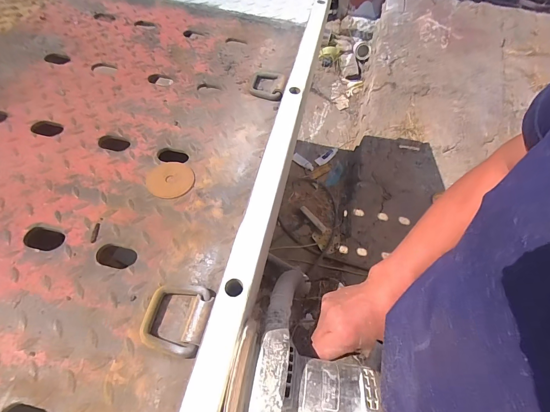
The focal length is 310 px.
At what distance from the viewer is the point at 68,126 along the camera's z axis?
0.58 meters

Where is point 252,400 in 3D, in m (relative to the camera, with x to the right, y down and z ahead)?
(-0.022, 0.199, 0.317)

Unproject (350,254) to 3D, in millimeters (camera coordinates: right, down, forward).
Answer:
(359, 231, 1482)

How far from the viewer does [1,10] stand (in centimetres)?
78.9

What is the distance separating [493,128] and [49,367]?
1.94 meters

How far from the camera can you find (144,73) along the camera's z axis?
26.80 inches

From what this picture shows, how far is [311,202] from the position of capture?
5.353 feet

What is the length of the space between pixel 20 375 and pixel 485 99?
2.08m

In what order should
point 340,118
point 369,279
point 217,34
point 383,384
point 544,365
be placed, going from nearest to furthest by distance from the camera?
point 544,365 → point 383,384 → point 369,279 → point 217,34 → point 340,118

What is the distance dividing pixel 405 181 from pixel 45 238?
147.4 centimetres

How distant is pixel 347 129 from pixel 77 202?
164.7 centimetres

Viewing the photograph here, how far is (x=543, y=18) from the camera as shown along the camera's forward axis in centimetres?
193.6

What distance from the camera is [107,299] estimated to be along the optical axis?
40.5 centimetres

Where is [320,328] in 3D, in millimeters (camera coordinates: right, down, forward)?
(59, 162, 408)

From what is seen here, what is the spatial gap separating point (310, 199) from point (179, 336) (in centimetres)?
130.7

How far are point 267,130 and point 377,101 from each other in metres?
1.25

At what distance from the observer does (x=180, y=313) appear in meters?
0.40

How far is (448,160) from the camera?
61.53 inches

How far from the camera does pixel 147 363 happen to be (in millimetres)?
367

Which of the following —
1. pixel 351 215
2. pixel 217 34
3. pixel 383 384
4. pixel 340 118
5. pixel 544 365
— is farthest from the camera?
pixel 340 118

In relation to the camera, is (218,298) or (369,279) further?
(369,279)

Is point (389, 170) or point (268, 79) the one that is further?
point (389, 170)

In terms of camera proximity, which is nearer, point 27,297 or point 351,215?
point 27,297
